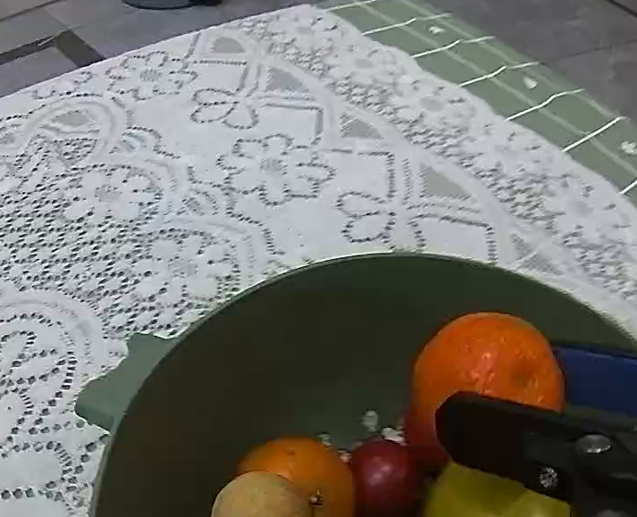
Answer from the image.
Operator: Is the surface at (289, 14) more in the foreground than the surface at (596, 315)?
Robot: Nope
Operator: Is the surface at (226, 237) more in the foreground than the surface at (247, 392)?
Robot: Nope
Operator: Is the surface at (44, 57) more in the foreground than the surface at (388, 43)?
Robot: Nope
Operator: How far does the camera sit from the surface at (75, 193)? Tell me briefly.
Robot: About 35.9 centimetres.
